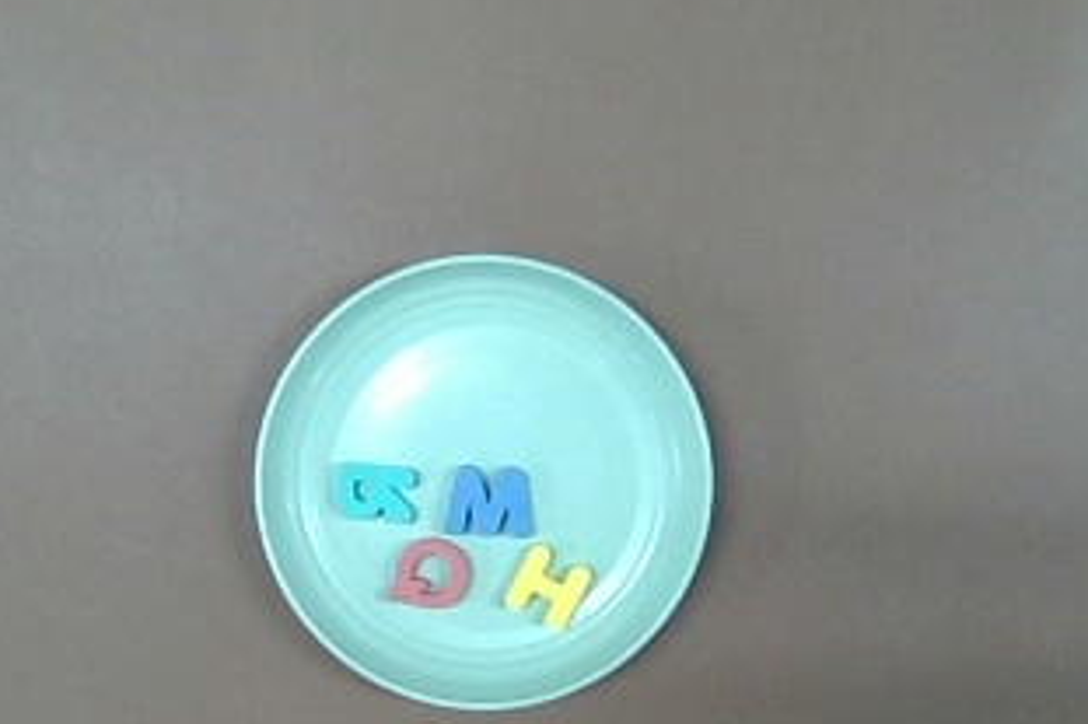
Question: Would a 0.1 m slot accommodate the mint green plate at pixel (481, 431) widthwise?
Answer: no

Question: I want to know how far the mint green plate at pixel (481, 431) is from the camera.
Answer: Somewhere near 61.1 cm.

